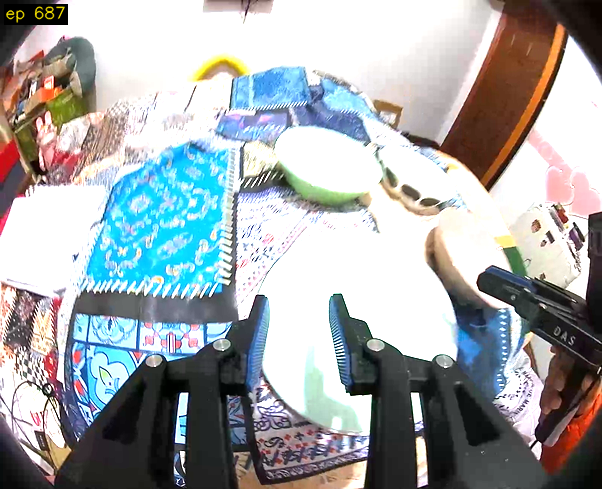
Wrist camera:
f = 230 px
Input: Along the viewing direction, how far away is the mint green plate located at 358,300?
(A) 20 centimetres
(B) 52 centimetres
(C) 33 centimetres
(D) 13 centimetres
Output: A
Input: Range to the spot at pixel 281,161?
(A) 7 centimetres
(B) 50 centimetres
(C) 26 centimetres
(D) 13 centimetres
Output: C
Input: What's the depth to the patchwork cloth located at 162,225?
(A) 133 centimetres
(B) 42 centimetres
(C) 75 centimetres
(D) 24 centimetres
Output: D
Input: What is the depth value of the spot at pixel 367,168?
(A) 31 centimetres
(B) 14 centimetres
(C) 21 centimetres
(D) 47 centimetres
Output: A
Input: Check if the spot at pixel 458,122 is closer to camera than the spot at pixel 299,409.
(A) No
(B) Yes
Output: A
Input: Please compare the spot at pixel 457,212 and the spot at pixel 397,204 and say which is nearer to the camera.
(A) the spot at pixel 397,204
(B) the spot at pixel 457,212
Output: B
